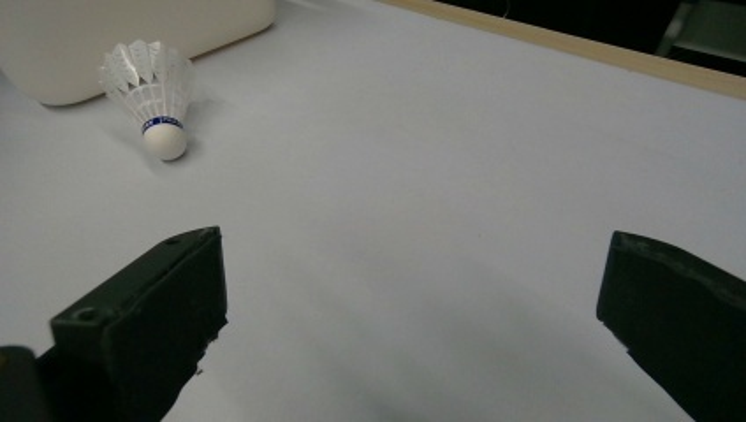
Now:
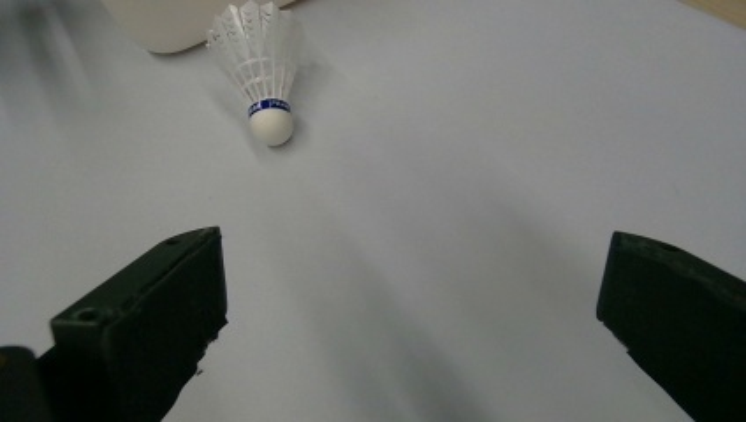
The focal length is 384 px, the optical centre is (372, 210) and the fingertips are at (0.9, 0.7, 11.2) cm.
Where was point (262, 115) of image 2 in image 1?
[154, 130]
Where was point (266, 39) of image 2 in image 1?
[155, 69]
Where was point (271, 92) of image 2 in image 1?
[163, 111]
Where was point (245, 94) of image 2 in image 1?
[138, 116]
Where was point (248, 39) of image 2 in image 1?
[138, 70]
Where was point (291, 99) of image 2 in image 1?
[185, 122]
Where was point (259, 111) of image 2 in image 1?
[151, 127]
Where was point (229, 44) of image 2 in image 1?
[120, 75]
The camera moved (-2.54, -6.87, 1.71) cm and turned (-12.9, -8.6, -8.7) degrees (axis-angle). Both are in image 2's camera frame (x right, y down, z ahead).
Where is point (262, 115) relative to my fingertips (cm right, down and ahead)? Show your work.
Match in image 1: (154, 130)
Lens distortion: small
With the camera's turn undone = (154, 130) rotated by (12.9, 8.6, 8.7) degrees = (231, 14)
Disparity in y = 14 − 115 = -101 px
Pixels from centre = 14 − 210 = -196 px
Depth = (focal length × move down − pixels from centre × move ahead) ÷ disparity = (384 × (-6.87) − (-196) × 1.71) ÷ (-101) = (-2638.08 − (-335.16)) ÷ (-101) = -2302.92 ÷ (-101) = 22.8 cm
Right of the camera = (x − centre x) × depth ÷ focal length = (262 − 372) × 22.8 ÷ 384 = -6.5 cm
Down from the camera = (y − centre y) × depth ÷ focal length = (115 − 210) × 22.8 ÷ 384 = -5.6 cm
From the fingertips = (right, down, depth) − fingertips = (-6.5, -5.6, 22.8) − (0.9, 0.7, 11.2) = (-7.4, -6.3, 11.6) cm
Would the fingertips close on that exact spot? no
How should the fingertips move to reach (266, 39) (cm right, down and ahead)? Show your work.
Match in image 1: (155, 69)
Lens distortion: small
With the camera's turn undone = (155, 69) rotated by (12.9, 8.6, 8.7) degrees = (235, -55)
Disparity in y = -55 − 39 = -94 px
Pixels from centre = -55 − 210 = -265 px
Depth = (focal length × move down − pixels from centre × move ahead) ÷ disparity = (384 × (-6.87) − (-265) × 1.71) ÷ (-94) = (-2638.08 − (-453.15)) ÷ (-94) = -2184.93 ÷ (-94) = 23.2 cm
Right of the camera = (x − centre x) × depth ÷ focal length = (266 − 372) × 23.2 ÷ 384 = -6.4 cm
Down from the camera = (y − centre y) × depth ÷ focal length = (39 − 210) × 23.2 ÷ 384 = -10.3 cm
From the fingertips = (right, down, depth) − fingertips = (-6.4, -10.3, 23.2) − (0.9, 0.7, 11.2) = (-7.3, -11.0, 12.0) cm
Would the fingertips close on that exact spot? no
